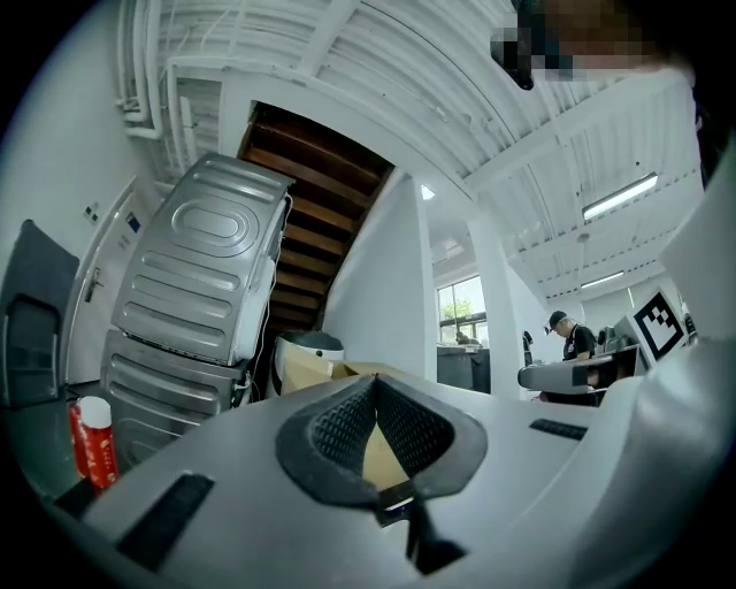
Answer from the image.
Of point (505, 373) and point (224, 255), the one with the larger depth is point (505, 373).
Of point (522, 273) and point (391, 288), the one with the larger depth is point (522, 273).
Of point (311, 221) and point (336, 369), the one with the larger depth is point (311, 221).
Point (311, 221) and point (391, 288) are 1.011 m apart.
